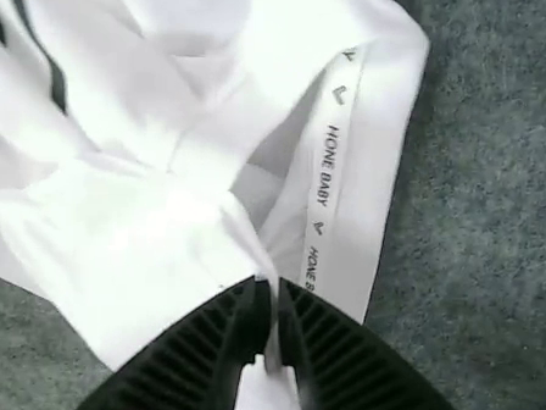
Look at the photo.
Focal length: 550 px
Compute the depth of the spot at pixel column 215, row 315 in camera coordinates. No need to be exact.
118 millimeters
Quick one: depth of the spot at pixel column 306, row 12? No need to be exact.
163 millimeters
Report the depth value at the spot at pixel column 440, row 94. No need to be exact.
174 millimeters
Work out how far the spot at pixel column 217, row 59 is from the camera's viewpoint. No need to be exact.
174 millimeters
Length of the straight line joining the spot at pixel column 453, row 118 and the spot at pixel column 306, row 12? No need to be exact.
58 millimeters
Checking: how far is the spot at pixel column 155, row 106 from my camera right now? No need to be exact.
172 millimeters
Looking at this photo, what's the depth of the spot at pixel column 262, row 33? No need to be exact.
170 millimeters
